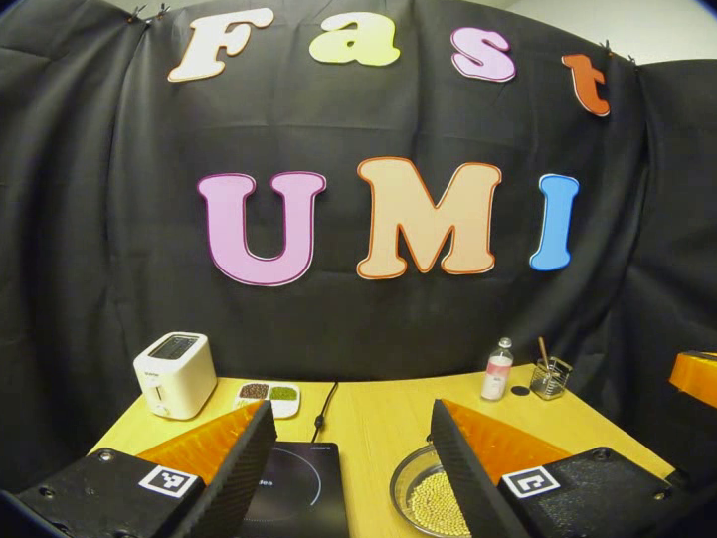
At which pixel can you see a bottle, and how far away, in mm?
(498,370), 627 mm

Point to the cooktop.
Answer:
[300,505]

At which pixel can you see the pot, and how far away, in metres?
(429, 500), 0.332 metres

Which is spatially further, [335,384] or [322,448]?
[335,384]

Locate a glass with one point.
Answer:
(549, 378)

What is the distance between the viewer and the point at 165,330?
71.5 cm

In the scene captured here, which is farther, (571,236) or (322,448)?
(571,236)

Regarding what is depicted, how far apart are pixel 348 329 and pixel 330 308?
72 millimetres

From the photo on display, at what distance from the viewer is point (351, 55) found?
614 millimetres

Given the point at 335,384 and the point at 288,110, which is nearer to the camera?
the point at 288,110

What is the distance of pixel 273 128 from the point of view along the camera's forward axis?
647mm

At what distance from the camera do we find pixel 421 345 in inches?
29.81

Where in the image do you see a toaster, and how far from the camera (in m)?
[175, 375], 0.523 m

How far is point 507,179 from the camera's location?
67.5 cm

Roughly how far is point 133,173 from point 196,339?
1.700 feet

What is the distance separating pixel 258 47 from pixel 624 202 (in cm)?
112.8

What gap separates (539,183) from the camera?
677 mm

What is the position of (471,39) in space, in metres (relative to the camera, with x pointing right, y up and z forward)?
(0.310, 0.705, 0.602)

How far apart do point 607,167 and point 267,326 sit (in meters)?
1.059

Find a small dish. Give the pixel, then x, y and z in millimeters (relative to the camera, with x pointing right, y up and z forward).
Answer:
[270, 393], at (-207, -336, 682)

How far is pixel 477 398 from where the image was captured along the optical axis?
2.238ft

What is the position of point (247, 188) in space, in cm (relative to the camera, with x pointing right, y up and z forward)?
(-25.3, 20.7, 66.9)

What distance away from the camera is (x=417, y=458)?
0.395 m
